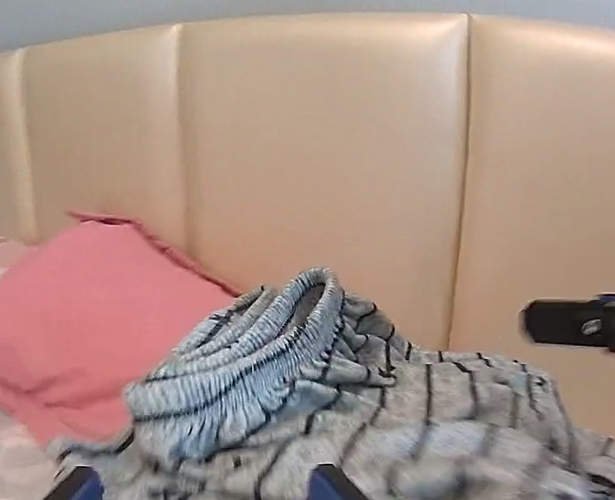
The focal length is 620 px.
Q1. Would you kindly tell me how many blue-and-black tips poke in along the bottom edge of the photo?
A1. Two.

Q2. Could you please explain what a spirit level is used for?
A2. A spirit level is used to check whether a surface is perfectly horizontal or vertical.

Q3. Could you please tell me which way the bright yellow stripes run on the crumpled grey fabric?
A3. The stripes are black, not yellow.

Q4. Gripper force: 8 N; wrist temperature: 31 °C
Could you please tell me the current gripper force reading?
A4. 8 N.

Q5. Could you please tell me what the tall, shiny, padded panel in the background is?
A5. A headboard.

Q6. Is it the case that the pink pillow at pixel (74, 319) lies farther from the camera than the point at (212, 273)? Write 1 for yes and 0 for no.
A6. 0

